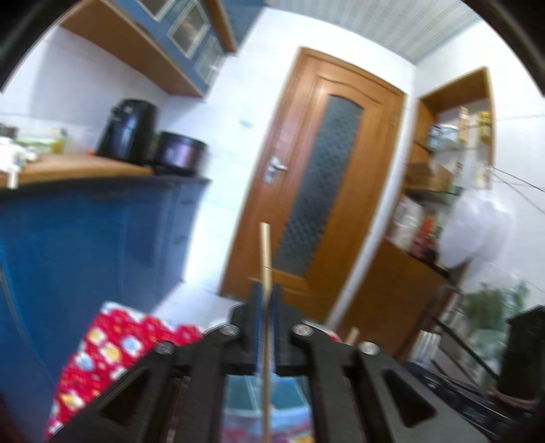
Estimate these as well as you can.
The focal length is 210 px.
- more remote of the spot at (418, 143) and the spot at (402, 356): The spot at (418, 143).
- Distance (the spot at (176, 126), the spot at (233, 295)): 1.3 meters.
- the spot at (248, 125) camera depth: 1.2 meters.
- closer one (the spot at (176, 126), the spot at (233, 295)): The spot at (176, 126).
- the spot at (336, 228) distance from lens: 1.4 meters.
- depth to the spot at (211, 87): 1.2 meters.
